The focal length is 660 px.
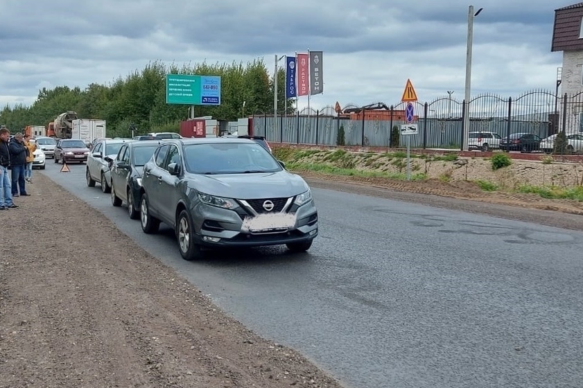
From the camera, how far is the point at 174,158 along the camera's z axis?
10.1 metres

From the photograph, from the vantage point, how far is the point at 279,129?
40028mm

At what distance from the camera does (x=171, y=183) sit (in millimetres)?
9508

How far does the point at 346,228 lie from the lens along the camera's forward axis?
11.7 m

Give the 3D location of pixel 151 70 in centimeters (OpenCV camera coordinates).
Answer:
(-1547, -1368, 7159)

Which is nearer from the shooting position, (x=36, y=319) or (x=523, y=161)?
(x=36, y=319)

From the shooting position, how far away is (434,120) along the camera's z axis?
26.7 meters

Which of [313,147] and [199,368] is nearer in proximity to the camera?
[199,368]

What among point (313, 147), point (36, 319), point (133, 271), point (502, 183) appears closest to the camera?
point (36, 319)

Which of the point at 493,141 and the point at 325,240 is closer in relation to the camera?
the point at 325,240

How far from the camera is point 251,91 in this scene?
65.1m

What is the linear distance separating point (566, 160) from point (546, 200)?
3.84 meters

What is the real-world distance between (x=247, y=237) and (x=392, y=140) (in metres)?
22.8

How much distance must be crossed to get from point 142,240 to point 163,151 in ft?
5.11

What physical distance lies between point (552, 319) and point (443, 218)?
705 cm

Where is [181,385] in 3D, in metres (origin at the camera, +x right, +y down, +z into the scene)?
(-0.74, 1.29, 4.39)

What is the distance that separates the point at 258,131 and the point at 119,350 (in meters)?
37.9

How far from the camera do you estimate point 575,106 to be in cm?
2210

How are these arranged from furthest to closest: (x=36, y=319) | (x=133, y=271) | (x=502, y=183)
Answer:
(x=502, y=183) → (x=133, y=271) → (x=36, y=319)

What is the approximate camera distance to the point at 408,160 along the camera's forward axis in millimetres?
21816

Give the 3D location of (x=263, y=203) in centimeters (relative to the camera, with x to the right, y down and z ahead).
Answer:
(-36, 12, 818)

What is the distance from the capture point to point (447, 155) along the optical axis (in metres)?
24.0

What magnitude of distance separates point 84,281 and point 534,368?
15.9ft
